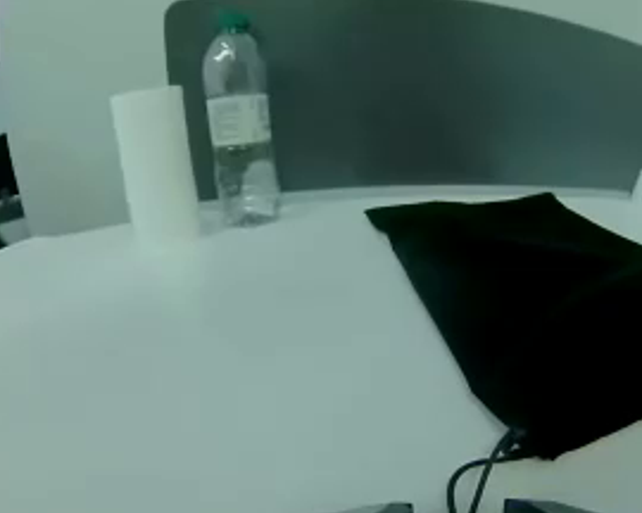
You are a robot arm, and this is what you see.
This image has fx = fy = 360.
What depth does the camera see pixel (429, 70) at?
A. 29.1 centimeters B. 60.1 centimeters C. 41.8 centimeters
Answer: C.
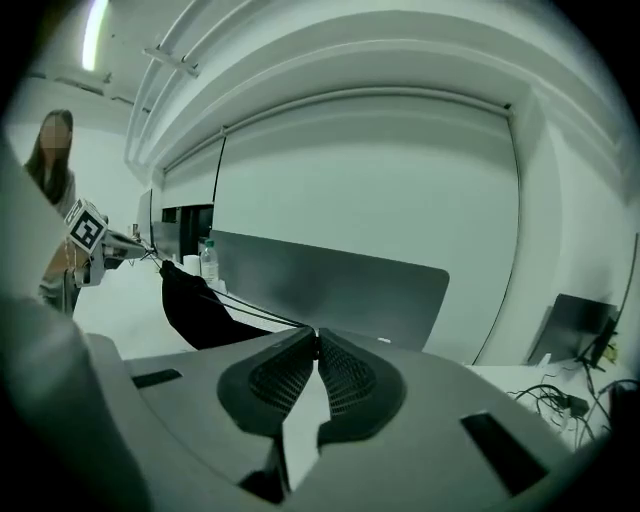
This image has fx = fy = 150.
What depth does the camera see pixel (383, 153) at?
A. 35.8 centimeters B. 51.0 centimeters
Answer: B.
